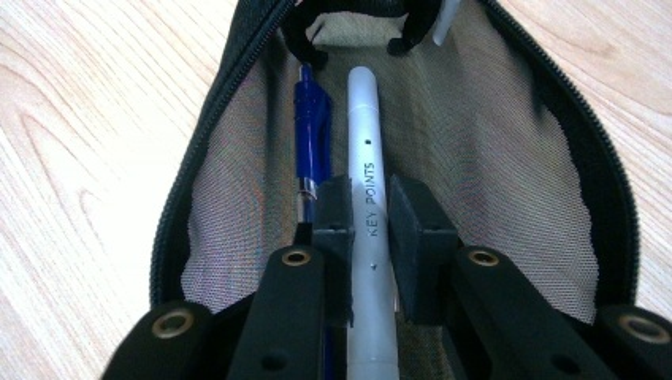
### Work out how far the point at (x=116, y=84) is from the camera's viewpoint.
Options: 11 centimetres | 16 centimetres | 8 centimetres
16 centimetres

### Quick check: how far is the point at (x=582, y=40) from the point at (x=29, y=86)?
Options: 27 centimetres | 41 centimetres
27 centimetres

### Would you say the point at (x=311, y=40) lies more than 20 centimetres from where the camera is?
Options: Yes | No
No

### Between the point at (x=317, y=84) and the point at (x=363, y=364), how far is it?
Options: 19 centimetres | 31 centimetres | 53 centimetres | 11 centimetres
11 centimetres

